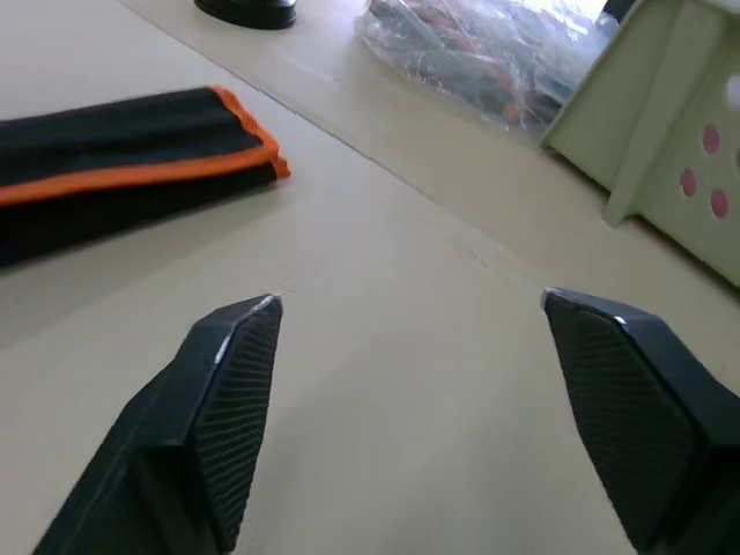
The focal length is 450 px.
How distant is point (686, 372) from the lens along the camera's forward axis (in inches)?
2.46

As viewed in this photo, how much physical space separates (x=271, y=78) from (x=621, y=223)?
0.749 ft

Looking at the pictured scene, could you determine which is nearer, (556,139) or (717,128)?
(717,128)

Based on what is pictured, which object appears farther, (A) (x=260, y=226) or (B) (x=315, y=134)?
(B) (x=315, y=134)

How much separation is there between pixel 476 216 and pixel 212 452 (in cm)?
18.9

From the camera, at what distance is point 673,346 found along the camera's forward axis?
0.067m

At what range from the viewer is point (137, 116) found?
0.205 metres

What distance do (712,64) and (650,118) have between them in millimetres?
31

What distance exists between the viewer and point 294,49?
0.331 m

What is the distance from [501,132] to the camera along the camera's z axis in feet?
1.004

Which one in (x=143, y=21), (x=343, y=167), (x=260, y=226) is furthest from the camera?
(x=143, y=21)

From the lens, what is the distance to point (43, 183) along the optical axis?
156 mm

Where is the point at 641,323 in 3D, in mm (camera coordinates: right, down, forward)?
(43, 8, 72)

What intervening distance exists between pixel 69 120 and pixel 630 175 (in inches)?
10.53

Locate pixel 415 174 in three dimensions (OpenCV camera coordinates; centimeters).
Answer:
(2.4, -5.4, 24.3)

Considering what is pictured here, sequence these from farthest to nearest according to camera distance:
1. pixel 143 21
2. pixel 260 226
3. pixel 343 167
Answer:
pixel 143 21 > pixel 343 167 > pixel 260 226

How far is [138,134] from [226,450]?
0.570 feet

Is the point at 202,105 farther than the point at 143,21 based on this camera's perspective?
No

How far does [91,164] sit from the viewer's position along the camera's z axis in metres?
0.174

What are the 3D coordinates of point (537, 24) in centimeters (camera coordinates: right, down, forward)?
(11.1, -16.7, 29.9)

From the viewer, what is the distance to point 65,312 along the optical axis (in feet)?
0.454

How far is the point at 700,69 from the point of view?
0.198 m

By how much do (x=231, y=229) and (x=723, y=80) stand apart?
0.714 ft
